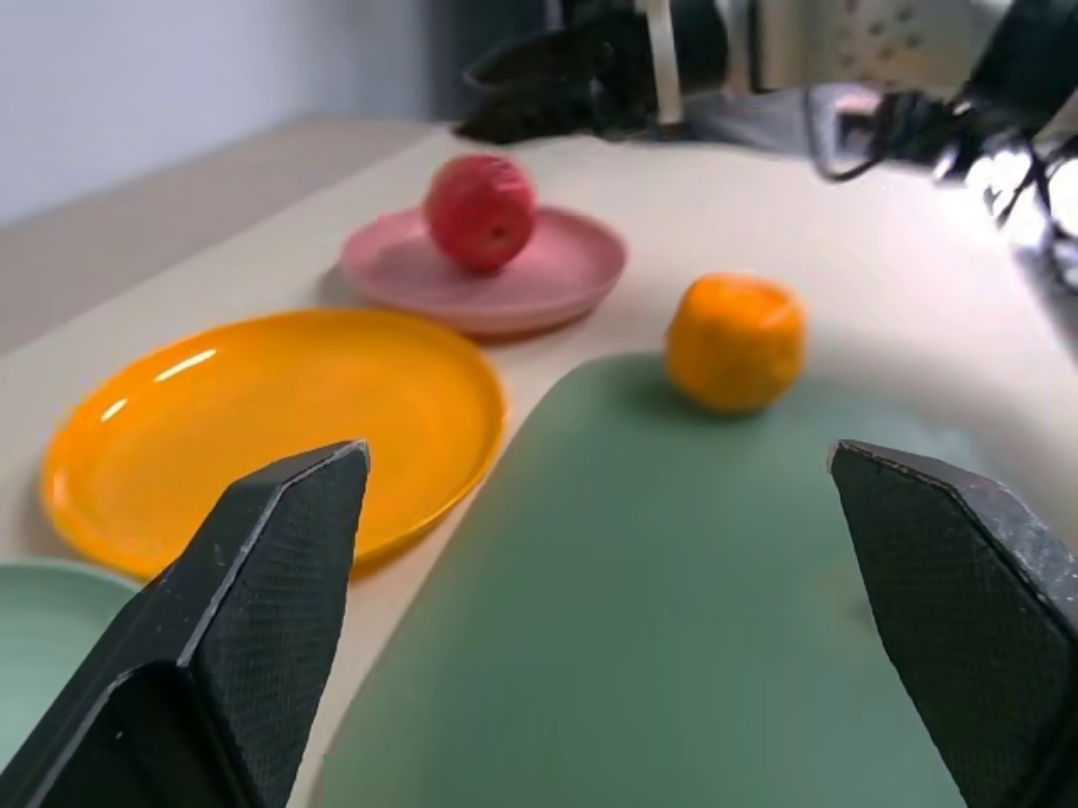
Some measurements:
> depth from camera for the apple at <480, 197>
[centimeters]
43
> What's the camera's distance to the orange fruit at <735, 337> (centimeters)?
32
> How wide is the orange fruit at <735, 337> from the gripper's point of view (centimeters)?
7
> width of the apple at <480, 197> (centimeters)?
8
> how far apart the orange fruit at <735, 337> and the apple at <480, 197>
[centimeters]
20
